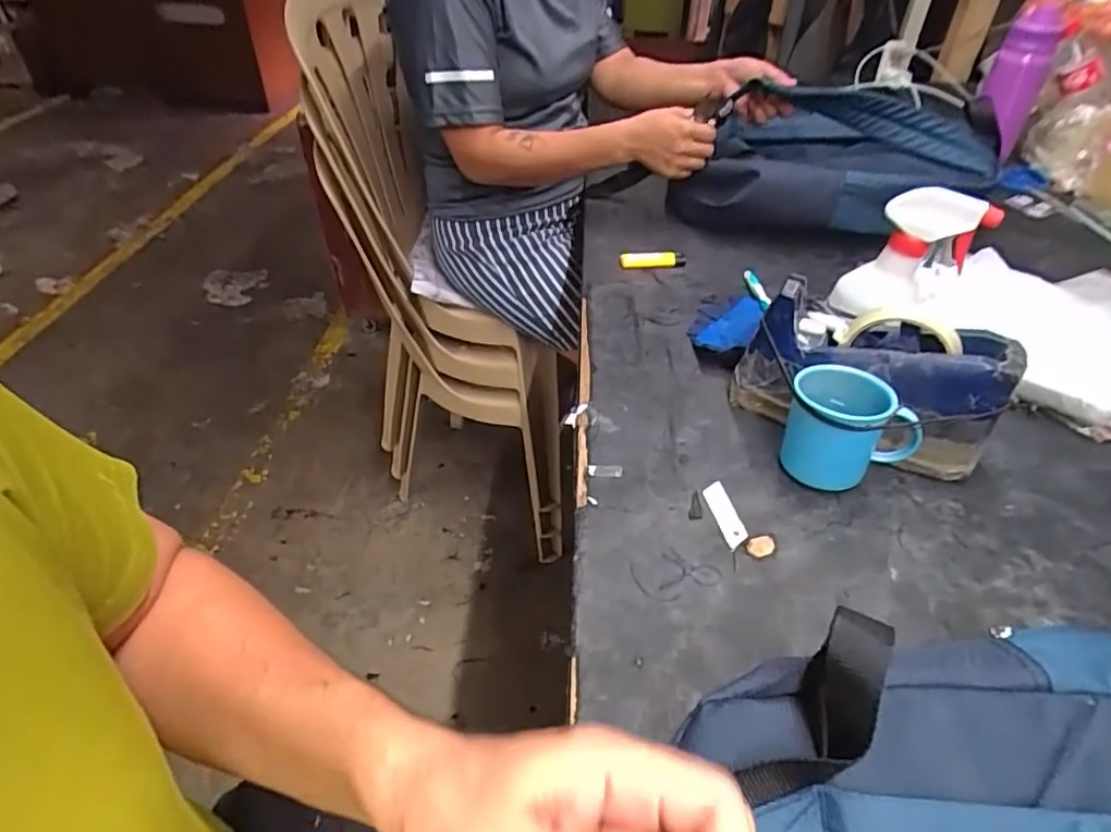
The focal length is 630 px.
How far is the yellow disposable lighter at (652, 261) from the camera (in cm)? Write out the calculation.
Edge pixels: (619, 261), (685, 259)
Actual size ≈ 8.3 cm
Apparent size = sqrt((685 - 619)^2 + (261 - 259)^2) = 66 px
Distance = focal length * actual size / apparent size = 630 * 8.3 / 66 = 79.2 cm
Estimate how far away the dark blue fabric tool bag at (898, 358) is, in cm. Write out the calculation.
Edge pixels: (754, 332), (997, 420)
Actual size ≈ 22.2 cm
Apparent size = sqrt((997 - 754)^2 + (420 - 332)^2) = 258 px
Distance = focal length * actual size / apparent size = 630 * 22.2 / 258 = 54.2 cm
